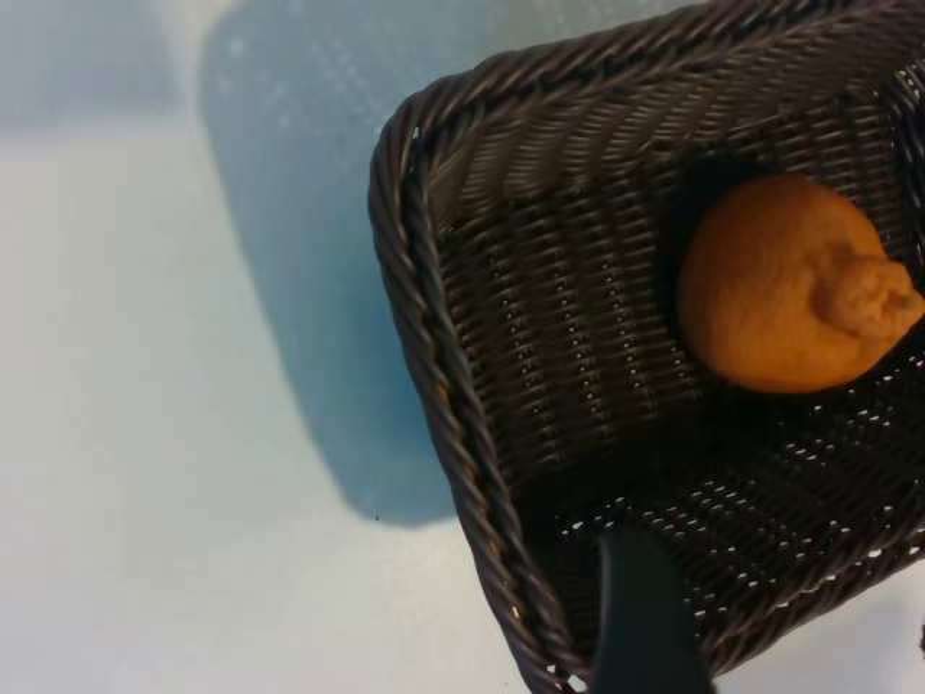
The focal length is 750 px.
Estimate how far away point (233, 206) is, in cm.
29.5
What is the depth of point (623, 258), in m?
0.344
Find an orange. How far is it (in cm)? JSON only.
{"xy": [788, 289], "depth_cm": 30.3}
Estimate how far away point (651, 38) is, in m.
0.243
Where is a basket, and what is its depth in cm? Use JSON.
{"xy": [435, 333], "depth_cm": 22.8}
